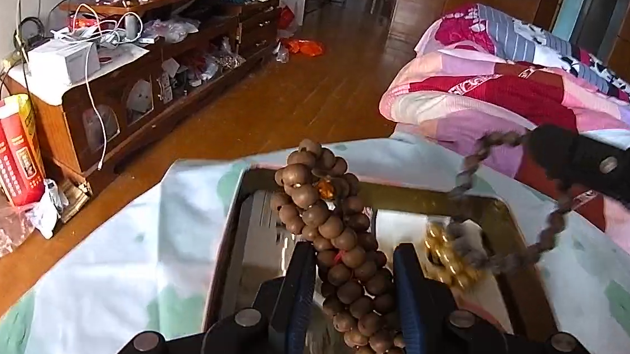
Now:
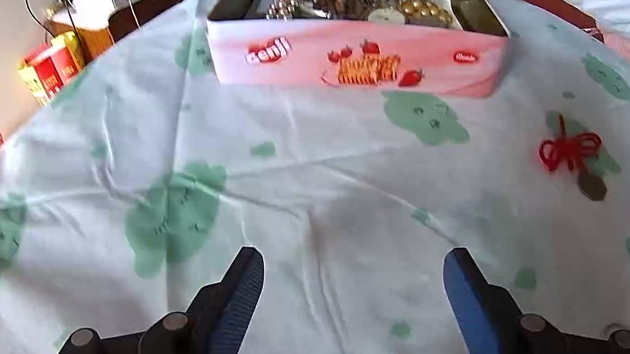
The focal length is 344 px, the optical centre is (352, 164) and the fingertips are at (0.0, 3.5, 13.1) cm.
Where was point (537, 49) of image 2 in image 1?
[565, 285]
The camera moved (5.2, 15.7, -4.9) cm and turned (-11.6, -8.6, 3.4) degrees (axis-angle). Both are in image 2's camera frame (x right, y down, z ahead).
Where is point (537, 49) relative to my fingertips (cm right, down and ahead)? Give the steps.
In image 1: (565, 285)
Lens distortion: too large to triangulate
Estimated depth ≈ 27.1 cm
Right of the camera ≈ 17.1 cm
Down from the camera ≈ -10.6 cm
From the fingertips = (right, down, depth) - fingertips = (17.1, -10.6, 27.1) - (0.0, 3.5, 13.1) = (17.1, -14.1, 14.0) cm
Would the fingertips close on that exact spot? no
